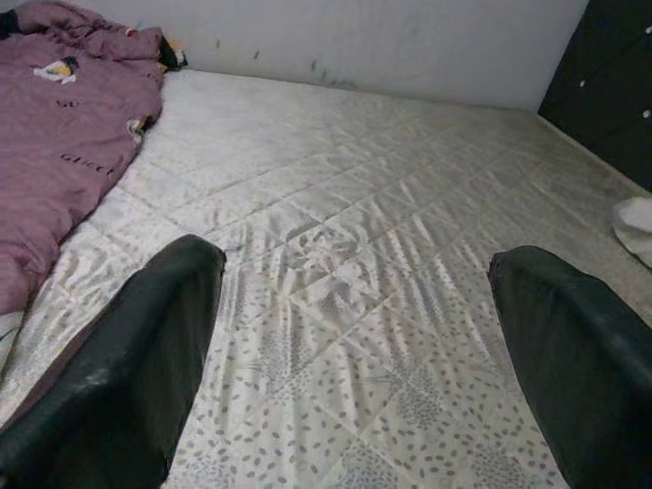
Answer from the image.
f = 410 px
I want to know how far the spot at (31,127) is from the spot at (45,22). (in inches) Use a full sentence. Taking depth into account, the spot at (31,127) and the spot at (45,22) are 19.8 in apart.
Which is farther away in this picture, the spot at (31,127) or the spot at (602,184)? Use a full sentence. Of the two, the spot at (31,127) and the spot at (602,184), the farther is the spot at (602,184).
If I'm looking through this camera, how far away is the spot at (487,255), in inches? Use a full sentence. From the viewpoint of this photo, the spot at (487,255) is 29.3 in away.
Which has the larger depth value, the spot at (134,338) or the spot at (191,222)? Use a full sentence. Of the spot at (134,338) and the spot at (191,222), the one sitting further away is the spot at (191,222).
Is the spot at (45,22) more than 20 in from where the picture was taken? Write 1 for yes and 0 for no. 1
